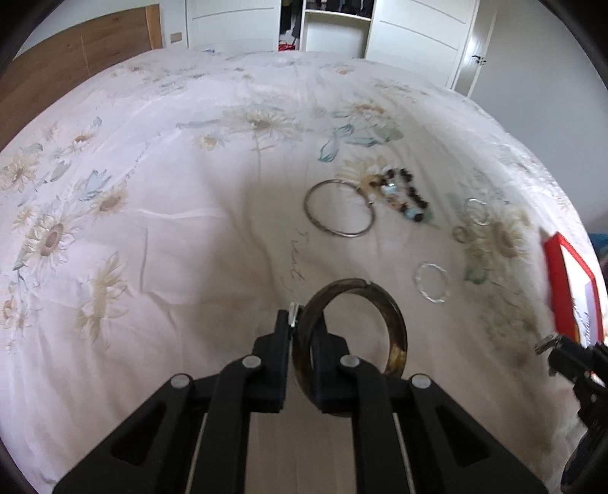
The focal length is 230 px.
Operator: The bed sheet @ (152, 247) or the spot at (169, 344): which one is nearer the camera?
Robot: the spot at (169, 344)
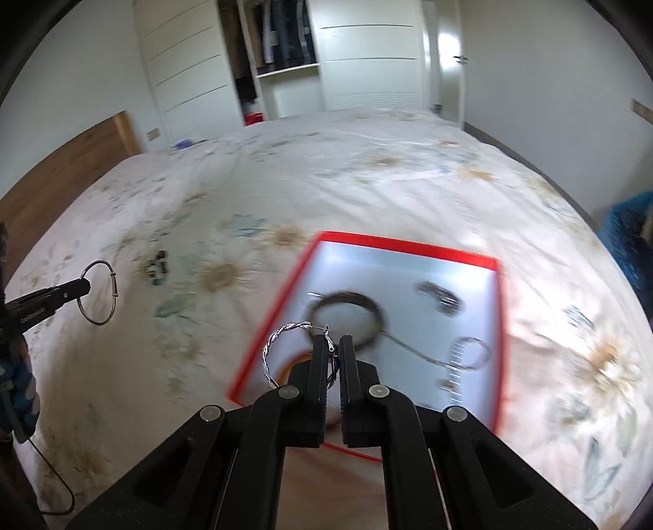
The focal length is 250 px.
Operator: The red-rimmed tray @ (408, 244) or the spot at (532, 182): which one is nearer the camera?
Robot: the red-rimmed tray @ (408, 244)
